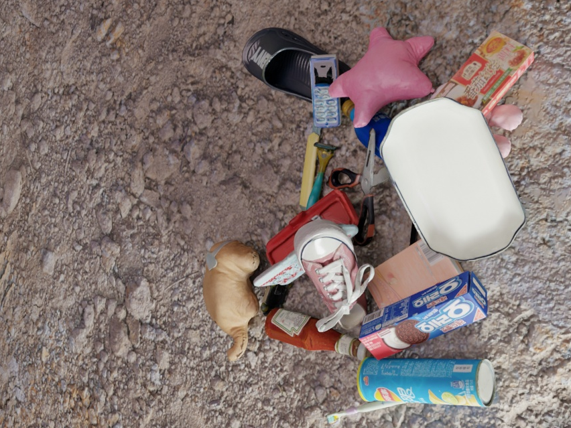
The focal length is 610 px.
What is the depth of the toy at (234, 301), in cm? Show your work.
Opposite edges: (232, 240), (230, 360)
Real size parallel to the image plane ≈ 23.2 cm
Size in the image = √((232 - 230)² + (360 - 240)²) = 120 px
Depth = focal length · real size / size in the image = 610 · 23.2 / 120 = 117.9 cm
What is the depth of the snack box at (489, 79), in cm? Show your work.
Opposite edges: (431, 97), (533, 52)
Real size parallel to the image plane ≈ 16.7 cm
Size in the image = √((533 - 431)² + (97 - 52)²) = 111 px
Depth = focal length · real size / size in the image = 610 · 16.7 / 111 = 91.8 cm
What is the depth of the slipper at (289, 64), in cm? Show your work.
Opposite edges: (242, 51), (310, 75)
Real size parallel to the image plane ≈ 13.1 cm
Size in the image = √((310 - 242)² + (75 - 51)²) = 72 px
Depth = focal length · real size / size in the image = 610 · 13.1 / 72 = 111.0 cm
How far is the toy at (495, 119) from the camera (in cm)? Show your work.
Opposite edges: (436, 89), (510, 151)
Real size parallel to the image plane ≈ 14.9 cm
Size in the image = √((510 - 436)² + (151 - 89)²) = 97 px
Depth = focal length · real size / size in the image = 610 · 14.9 / 97 = 93.7 cm
